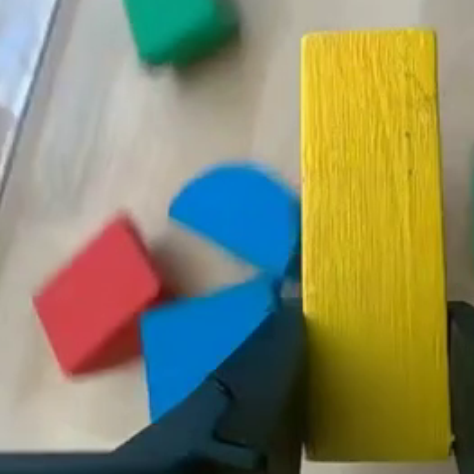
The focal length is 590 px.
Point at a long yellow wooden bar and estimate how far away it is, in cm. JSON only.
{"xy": [370, 242], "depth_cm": 9.7}
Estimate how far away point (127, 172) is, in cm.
19.6
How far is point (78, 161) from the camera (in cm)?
20.6
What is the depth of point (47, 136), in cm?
21.7
